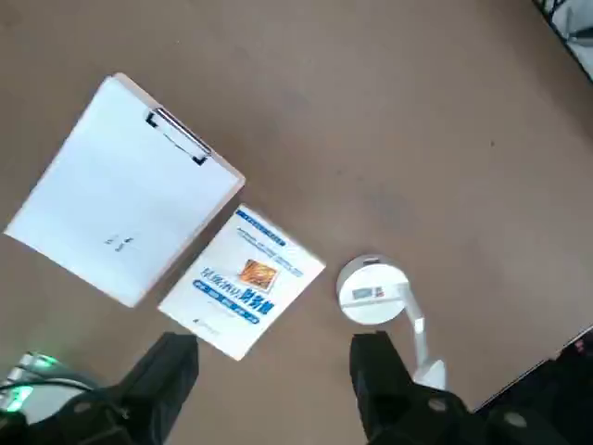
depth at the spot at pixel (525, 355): 0.708 m
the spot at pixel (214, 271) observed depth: 0.581 m
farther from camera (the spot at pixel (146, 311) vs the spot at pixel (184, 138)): The spot at pixel (146, 311)
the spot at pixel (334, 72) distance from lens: 0.488 m
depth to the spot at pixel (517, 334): 0.685 m
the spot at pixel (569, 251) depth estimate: 0.620 m
